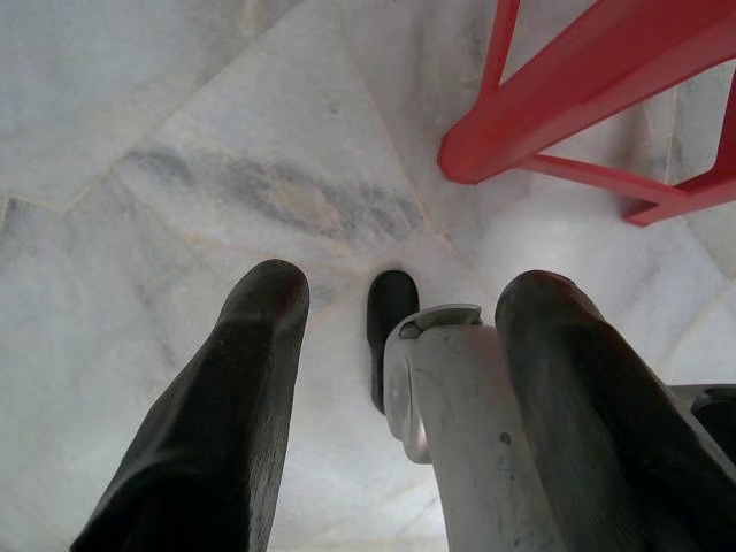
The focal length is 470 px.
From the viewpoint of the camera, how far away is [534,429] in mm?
85

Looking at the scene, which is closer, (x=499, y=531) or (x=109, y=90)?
(x=499, y=531)

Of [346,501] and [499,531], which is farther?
[346,501]

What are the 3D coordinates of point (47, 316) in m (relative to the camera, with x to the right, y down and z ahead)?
(-0.418, 0.051, 0.611)

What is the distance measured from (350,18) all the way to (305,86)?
0.361 ft

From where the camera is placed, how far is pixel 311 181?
2.060ft

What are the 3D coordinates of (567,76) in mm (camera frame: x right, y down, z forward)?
(161, -163, 376)

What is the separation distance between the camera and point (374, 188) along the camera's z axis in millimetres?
636

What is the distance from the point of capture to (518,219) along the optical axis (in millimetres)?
657

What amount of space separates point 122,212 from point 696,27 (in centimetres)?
61.8

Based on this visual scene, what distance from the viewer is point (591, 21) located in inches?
13.65

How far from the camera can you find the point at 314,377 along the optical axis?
641 millimetres

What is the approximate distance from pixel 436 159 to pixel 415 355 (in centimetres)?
40.1

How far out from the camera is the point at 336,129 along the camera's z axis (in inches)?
24.72

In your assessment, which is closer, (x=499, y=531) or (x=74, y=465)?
(x=499, y=531)

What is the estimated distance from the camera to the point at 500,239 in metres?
0.656

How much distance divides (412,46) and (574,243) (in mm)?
356
